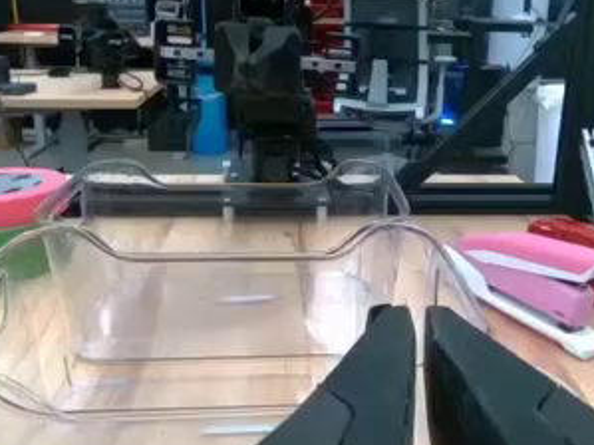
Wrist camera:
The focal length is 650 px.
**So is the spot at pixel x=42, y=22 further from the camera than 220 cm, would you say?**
Yes

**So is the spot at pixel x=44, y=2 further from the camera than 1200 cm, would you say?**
No

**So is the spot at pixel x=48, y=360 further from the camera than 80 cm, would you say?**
No

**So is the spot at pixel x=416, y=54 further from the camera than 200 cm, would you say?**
Yes

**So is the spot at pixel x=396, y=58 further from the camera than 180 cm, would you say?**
Yes

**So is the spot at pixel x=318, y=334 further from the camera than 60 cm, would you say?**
No

